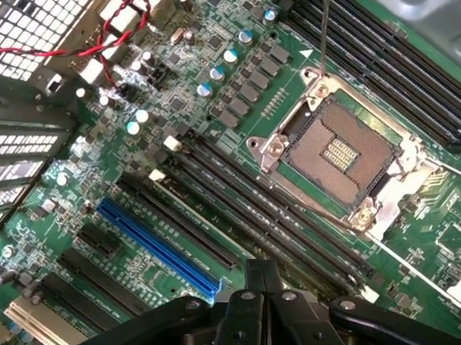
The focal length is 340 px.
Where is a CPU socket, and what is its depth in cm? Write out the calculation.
Pixel: (338, 154)
Opposite edges: (303, 203), (378, 107)
Size in the image = √((378 - 303)² + (203 - 107)²) = 122 px
Physical size ≈ 7.7 cm
Distance = focal length × physical size / size in the image = 340 × 7.7 / 122 = 21.5 cm
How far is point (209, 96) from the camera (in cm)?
21.0
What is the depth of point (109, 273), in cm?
21.6
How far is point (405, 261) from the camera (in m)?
0.214
